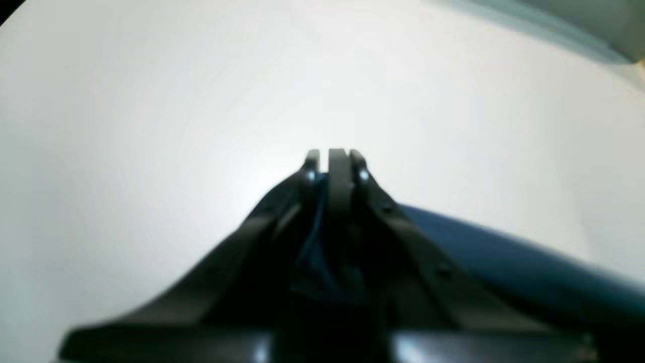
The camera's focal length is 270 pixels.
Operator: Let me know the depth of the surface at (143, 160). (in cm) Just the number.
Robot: 22.0
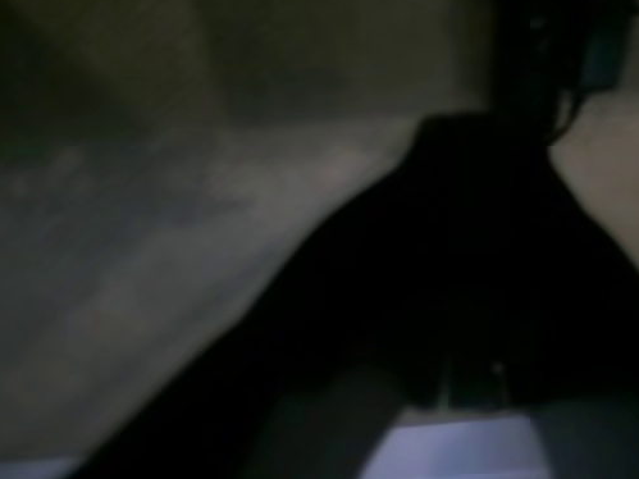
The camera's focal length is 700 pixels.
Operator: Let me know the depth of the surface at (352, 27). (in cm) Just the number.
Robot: 35.7
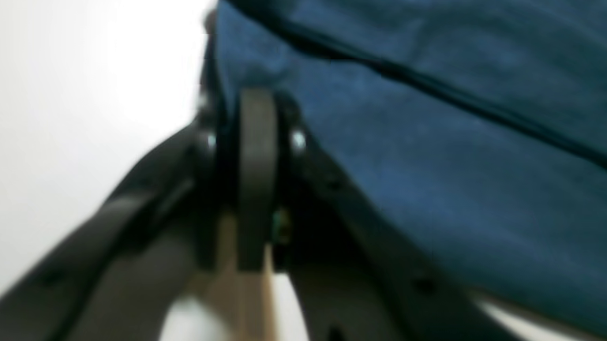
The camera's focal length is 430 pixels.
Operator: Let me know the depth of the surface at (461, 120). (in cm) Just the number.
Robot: 16.4
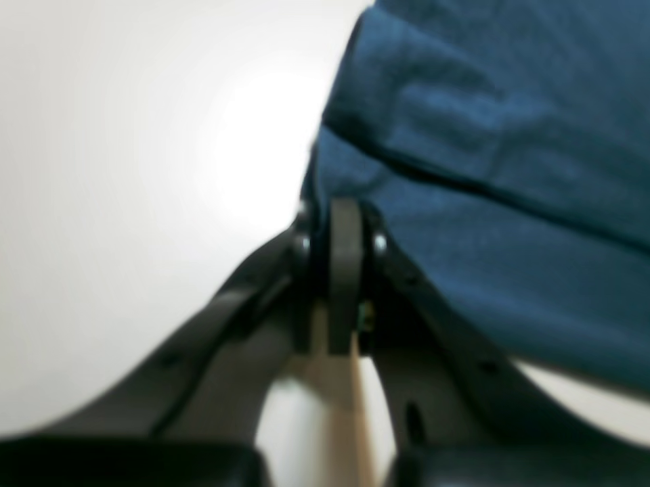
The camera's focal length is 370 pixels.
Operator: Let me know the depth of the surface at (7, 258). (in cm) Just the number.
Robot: 12.8
